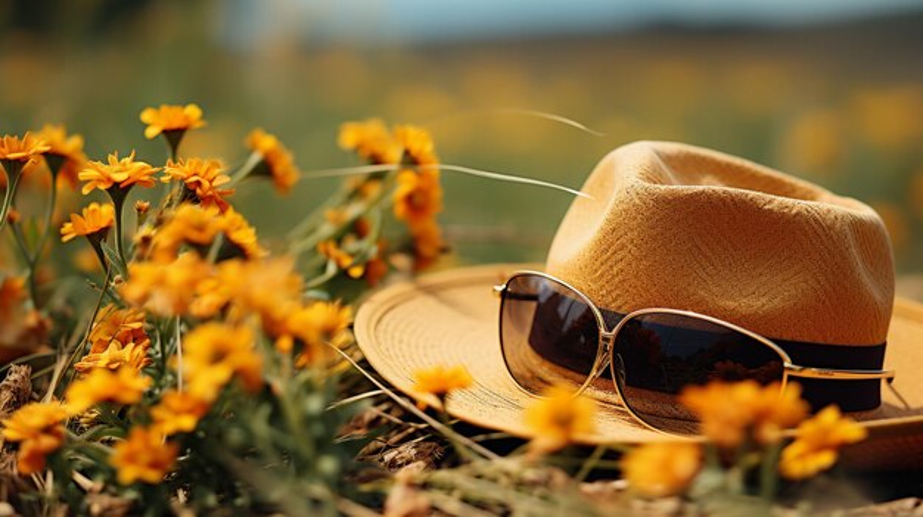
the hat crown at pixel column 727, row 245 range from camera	634 millimeters
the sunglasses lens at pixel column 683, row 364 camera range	630 millimeters
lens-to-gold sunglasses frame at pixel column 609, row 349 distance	643 millimeters
